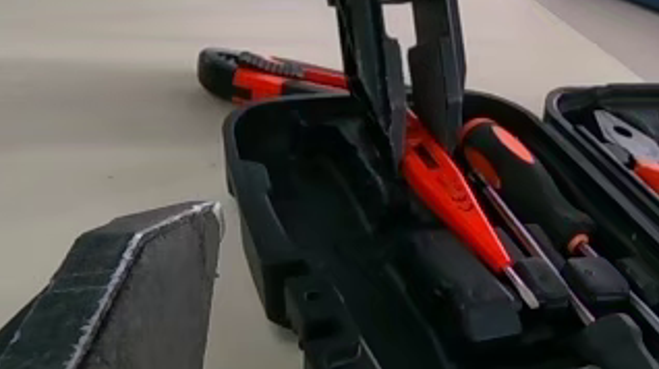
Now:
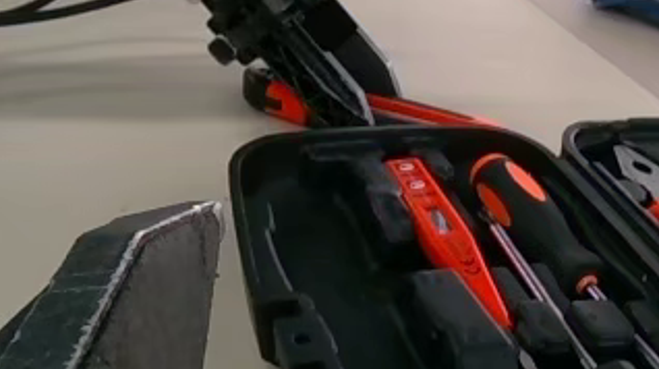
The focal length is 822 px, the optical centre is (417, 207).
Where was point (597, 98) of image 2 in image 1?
[569, 65]
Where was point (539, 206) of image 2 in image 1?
[528, 168]
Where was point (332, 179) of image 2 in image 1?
[322, 144]
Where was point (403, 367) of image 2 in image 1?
[407, 325]
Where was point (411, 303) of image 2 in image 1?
[411, 263]
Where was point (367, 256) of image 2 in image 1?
[362, 218]
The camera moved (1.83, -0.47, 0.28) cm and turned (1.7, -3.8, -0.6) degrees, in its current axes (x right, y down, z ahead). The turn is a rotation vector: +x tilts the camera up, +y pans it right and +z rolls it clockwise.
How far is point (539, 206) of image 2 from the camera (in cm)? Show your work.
Same point in image 1: (528, 168)
Lens distortion: small
With the camera's turn undone = (528, 168) rotated by (-1.7, 3.8, 0.6) degrees = (584, 194)
Shift in x = 584 − 539 = 45 px
Pixels from centre = 584 − 417 = 167 px
Depth = (focal length × move right − pixels from centre × move ahead) ÷ shift = (822 × 1.83 − 167 × 0.28) ÷ 45 = (1504.26 − 46.76) ÷ 45 = 1457.5 ÷ 45 = 32.4 cm
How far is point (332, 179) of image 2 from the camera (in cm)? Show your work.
Same point in image 1: (322, 144)
Lens distortion: small
With the camera's turn undone = (322, 144) rotated by (-1.7, 3.8, 0.6) degrees = (378, 168)
Shift in x = 378 − 332 = 46 px
Pixels from centre = 378 − 417 = -39 px
Depth = (focal length × move right − pixels from centre × move ahead) ÷ shift = (822 × 1.83 − (-39) × 0.28) ÷ 46 = (1504.26 − (-10.92)) ÷ 46 = 1515.18 ÷ 46 = 32.9 cm
